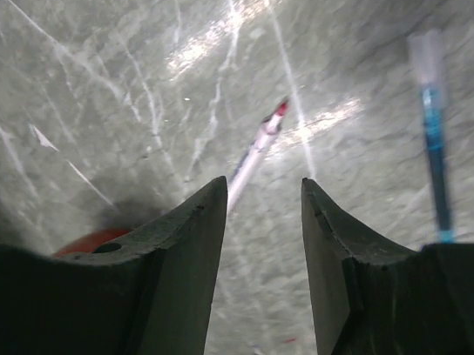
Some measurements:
### A person stands across from the camera looking straight at it. To that person, is the white pen at (255, 147) on the right or left side of the blue pen at (435, 134)?
right

### In the camera view, does sliding the white pen at (255, 147) away from the blue pen at (435, 134) mean moving it right or left?
left

